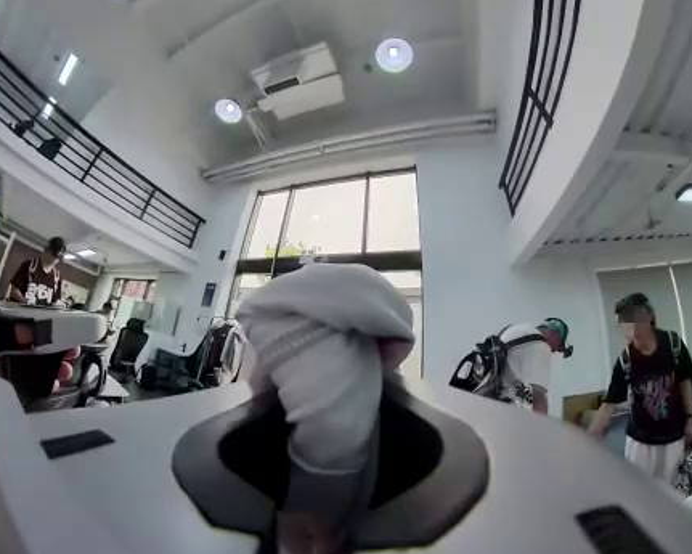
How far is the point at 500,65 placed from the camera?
7.882 ft

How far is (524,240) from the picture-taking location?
2446 millimetres

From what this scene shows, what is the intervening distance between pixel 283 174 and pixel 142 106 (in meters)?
3.538

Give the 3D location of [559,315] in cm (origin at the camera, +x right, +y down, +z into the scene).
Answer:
(277.1, 56.5, 257.9)

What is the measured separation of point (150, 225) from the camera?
3868mm

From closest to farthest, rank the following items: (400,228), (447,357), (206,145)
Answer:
1. (447,357)
2. (400,228)
3. (206,145)

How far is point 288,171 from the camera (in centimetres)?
483.3

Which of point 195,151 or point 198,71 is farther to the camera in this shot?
point 195,151

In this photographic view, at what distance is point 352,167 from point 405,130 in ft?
4.081

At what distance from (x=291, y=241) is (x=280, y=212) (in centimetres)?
86.8

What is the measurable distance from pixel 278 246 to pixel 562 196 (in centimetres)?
440.2

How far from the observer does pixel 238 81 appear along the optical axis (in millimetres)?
3933

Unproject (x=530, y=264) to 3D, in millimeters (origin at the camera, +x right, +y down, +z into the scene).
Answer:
(2567, -128, 2910)

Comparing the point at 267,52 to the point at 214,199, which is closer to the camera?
the point at 267,52

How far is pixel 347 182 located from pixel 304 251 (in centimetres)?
167.2

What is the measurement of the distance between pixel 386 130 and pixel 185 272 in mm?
5032

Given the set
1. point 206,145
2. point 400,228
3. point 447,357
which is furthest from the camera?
point 206,145

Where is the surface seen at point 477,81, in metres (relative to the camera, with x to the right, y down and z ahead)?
(2.154, -3.092, 2.885)

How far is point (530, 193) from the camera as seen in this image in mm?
2182

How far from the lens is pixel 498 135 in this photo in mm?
3323

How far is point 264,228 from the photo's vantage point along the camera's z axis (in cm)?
498.6

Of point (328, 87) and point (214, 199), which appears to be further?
point (214, 199)

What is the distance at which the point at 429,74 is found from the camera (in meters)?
3.535
